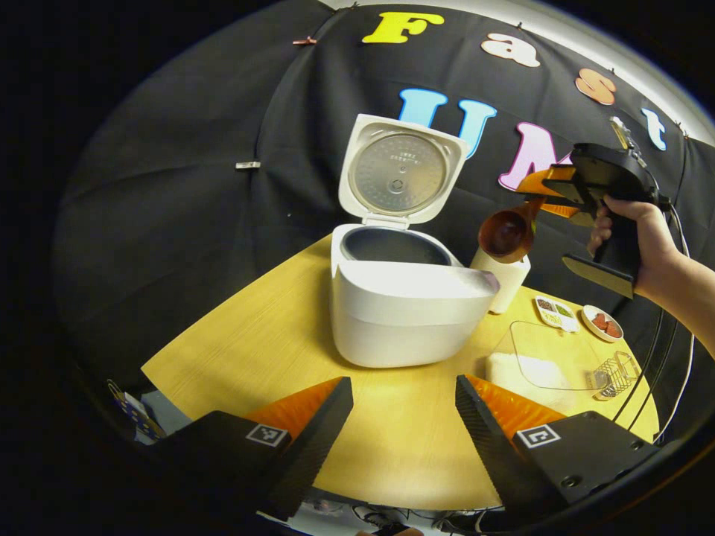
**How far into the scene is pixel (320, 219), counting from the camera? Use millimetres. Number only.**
879

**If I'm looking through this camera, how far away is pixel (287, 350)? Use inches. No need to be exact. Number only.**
14

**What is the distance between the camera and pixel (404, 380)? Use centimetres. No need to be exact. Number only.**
34

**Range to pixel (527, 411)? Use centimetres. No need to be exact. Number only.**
7

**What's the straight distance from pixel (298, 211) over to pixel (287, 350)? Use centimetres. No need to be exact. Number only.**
66

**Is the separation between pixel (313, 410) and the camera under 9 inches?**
yes

